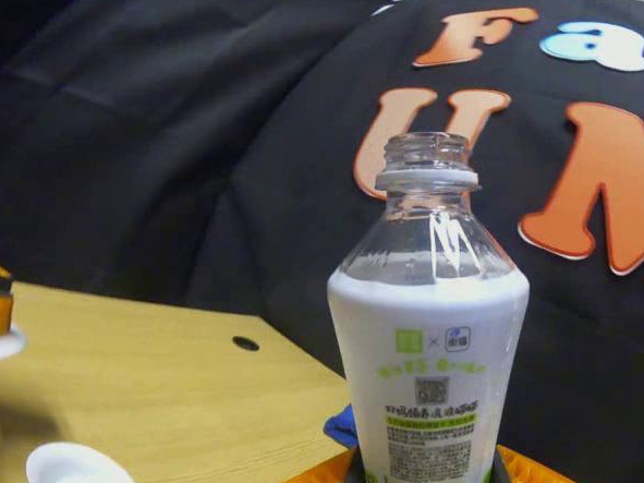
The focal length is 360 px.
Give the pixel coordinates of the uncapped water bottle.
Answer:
(427, 369)

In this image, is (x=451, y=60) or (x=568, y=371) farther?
(x=451, y=60)

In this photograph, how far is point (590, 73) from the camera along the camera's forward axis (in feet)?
0.99

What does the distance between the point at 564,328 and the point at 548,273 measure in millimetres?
67

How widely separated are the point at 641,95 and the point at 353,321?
0.46 metres

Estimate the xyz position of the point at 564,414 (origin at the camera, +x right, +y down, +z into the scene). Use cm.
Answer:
(23.4, 19.3, 23.7)

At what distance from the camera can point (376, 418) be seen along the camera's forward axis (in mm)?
66

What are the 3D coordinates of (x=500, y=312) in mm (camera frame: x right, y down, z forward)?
(32, 14, 56)

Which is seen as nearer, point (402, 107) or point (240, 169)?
point (402, 107)

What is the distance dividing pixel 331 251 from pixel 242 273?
24.1 centimetres

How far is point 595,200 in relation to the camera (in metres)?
0.27

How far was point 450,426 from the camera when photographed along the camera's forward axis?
5.8 cm

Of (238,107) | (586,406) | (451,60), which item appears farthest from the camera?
(238,107)

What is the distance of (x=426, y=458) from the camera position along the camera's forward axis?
60 millimetres

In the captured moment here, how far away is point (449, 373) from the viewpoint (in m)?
0.06

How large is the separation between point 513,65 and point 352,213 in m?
0.35

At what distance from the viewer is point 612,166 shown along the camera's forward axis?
25.7cm

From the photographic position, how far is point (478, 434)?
60mm
